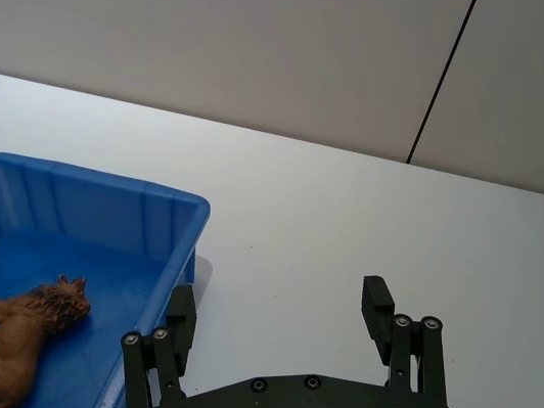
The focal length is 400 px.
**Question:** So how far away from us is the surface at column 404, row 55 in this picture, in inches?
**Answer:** 18.3

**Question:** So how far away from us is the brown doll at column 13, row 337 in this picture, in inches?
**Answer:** 9.5

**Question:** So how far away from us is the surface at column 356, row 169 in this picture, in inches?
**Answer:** 19.8

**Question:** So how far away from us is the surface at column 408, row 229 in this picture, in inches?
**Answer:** 17.0

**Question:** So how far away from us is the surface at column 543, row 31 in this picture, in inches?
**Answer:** 16.8

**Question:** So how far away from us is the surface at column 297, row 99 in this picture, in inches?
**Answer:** 20.4

